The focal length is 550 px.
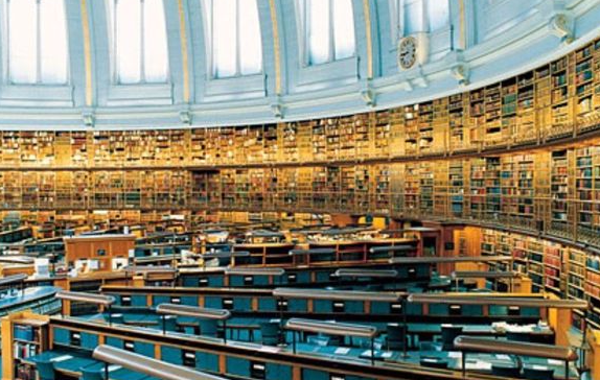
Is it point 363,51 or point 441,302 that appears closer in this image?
point 441,302

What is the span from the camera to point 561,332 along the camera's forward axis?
672 centimetres

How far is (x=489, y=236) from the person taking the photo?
12.6 meters

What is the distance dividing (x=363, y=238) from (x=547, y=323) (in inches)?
224

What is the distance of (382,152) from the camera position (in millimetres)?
15187

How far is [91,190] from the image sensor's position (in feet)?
64.3

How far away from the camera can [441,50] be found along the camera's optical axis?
44.7 feet

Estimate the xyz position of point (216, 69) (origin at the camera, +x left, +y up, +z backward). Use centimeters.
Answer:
(294, 427, -1944)

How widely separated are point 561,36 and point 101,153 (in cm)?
1562

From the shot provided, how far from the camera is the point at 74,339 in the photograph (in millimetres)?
6595

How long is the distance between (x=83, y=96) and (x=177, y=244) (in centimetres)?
977

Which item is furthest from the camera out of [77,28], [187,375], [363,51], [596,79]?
[77,28]

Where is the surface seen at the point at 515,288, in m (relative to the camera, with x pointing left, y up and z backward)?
(-3.47, -1.59, -8.71)

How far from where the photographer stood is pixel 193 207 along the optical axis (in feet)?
62.6

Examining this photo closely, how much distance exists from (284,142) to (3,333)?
11.9 m

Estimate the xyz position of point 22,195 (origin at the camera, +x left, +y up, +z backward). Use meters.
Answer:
(9.79, -0.20, -19.41)

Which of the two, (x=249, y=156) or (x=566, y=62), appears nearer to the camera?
(x=566, y=62)

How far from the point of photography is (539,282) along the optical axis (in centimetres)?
1030

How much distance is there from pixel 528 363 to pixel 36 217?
18.3m

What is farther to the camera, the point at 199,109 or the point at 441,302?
the point at 199,109

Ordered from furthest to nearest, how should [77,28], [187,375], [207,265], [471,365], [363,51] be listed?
[77,28] → [363,51] → [207,265] → [471,365] → [187,375]

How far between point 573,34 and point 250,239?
301 inches

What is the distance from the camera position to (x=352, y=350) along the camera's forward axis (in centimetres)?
586
